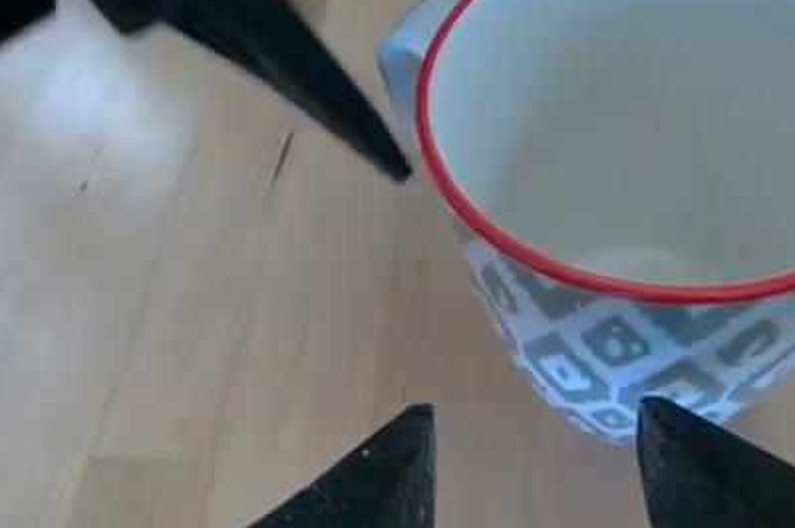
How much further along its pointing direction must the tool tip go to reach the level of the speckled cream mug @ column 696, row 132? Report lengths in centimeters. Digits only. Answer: 6.0
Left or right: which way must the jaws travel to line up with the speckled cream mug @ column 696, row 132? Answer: right
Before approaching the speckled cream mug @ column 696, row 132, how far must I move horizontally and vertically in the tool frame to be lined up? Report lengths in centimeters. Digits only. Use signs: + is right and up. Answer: (4.2, 4.6)
